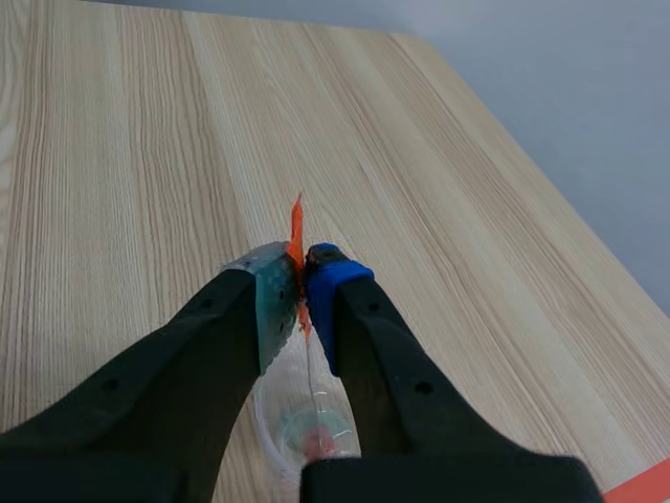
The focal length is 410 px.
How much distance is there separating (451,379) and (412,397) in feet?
0.891

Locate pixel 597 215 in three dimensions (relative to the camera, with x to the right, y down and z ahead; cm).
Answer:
(52.1, -6.9, 82.6)

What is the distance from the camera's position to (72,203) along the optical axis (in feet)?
1.043

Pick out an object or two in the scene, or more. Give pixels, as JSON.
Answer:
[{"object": "beaker", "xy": [309, 420]}]

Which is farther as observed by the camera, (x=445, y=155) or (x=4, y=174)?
(x=445, y=155)

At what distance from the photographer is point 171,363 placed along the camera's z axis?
0.069 m

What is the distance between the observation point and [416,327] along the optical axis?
333mm

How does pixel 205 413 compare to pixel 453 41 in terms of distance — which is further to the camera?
pixel 453 41

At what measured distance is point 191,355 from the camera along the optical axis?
74mm

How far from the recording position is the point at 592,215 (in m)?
0.829

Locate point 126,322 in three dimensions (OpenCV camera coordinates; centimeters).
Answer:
(-14.5, 4.9, 27.4)

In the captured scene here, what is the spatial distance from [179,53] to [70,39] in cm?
11.0

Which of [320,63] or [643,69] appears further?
[643,69]

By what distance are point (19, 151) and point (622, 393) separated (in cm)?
54.6

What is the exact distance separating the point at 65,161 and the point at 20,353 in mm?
169

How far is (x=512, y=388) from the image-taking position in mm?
321

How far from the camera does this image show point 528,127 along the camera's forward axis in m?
0.738

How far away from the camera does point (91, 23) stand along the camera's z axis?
462mm
